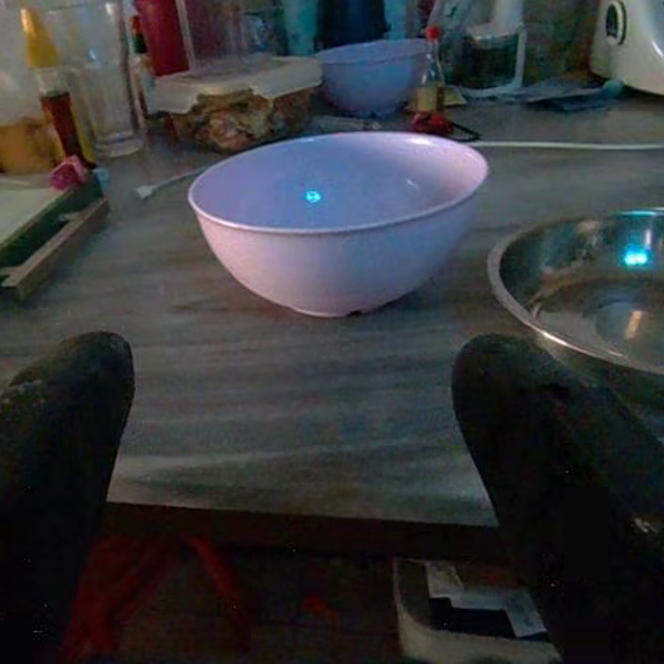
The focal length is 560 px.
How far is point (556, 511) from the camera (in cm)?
6.8
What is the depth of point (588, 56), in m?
0.624
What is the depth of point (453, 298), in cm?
26.7
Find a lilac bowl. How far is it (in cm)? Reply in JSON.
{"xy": [339, 216], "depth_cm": 31.0}
